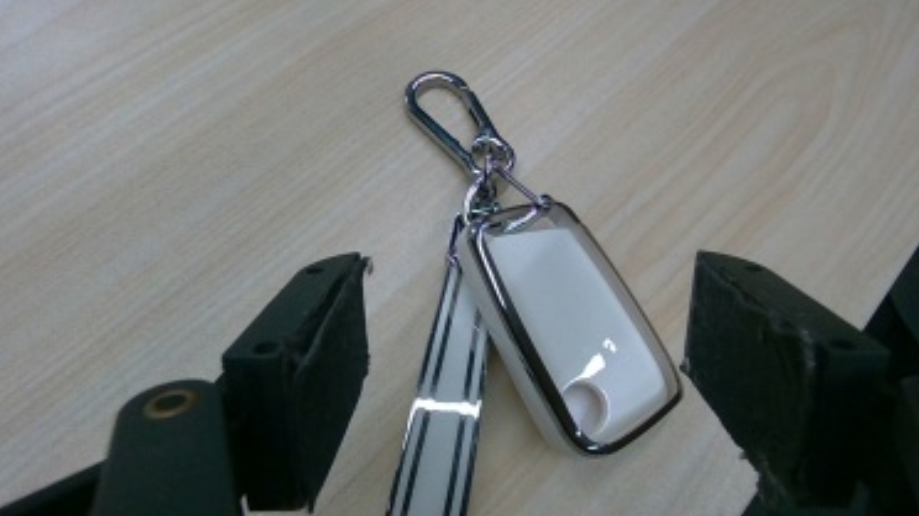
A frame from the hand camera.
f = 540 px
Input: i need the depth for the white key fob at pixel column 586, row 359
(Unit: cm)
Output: 13.5 cm
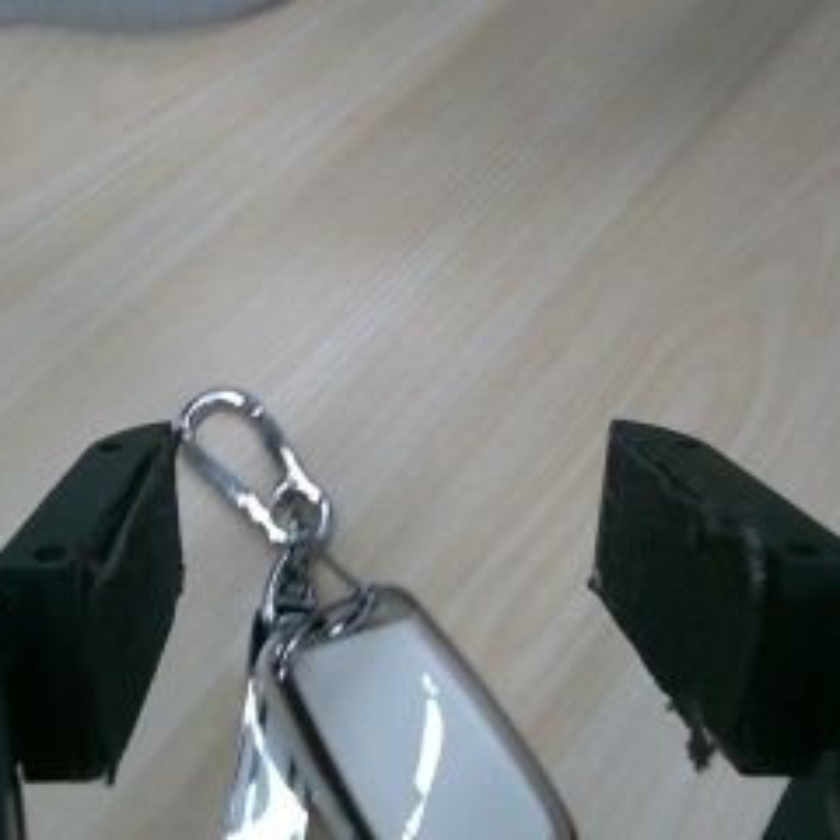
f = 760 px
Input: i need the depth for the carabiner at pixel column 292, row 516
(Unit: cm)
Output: 17.8 cm
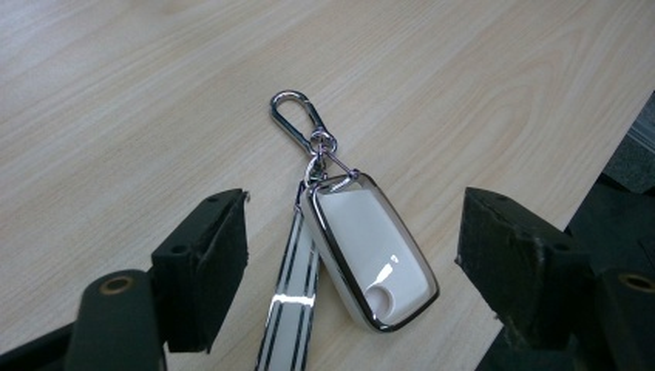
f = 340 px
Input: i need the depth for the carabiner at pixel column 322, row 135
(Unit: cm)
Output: 17.2 cm
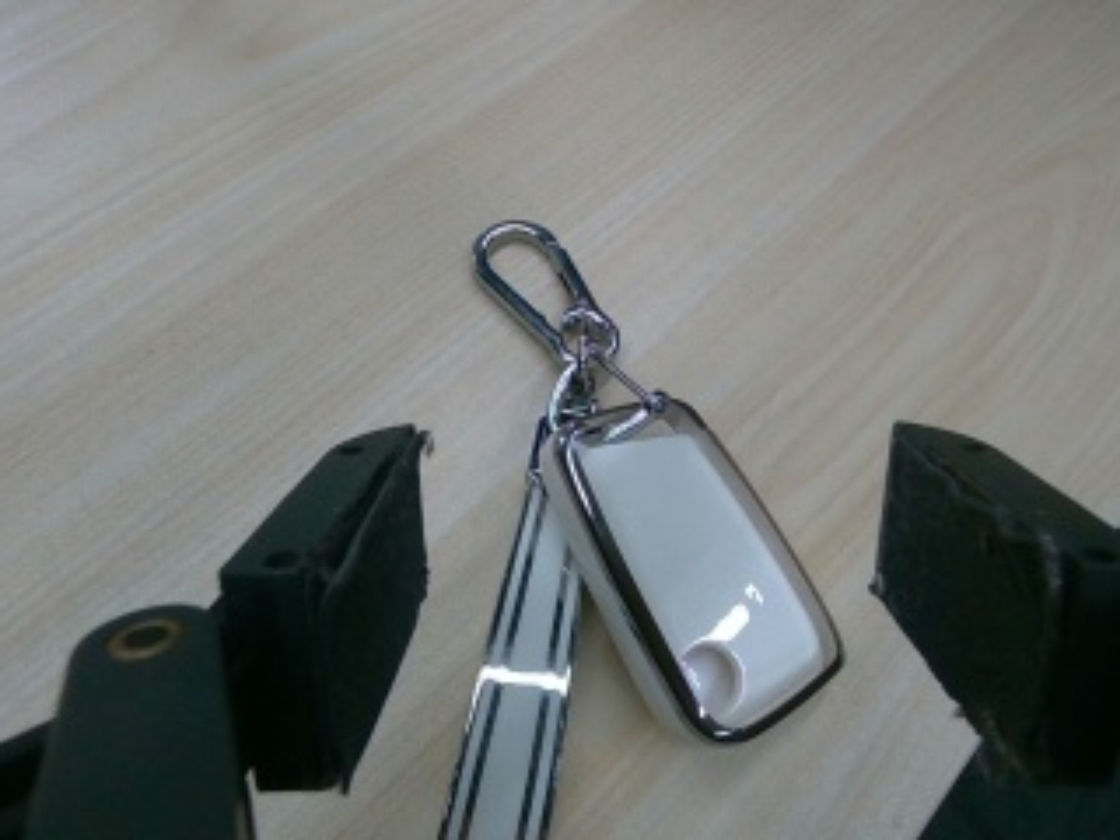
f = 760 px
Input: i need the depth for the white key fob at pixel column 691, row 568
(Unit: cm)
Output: 14.5 cm
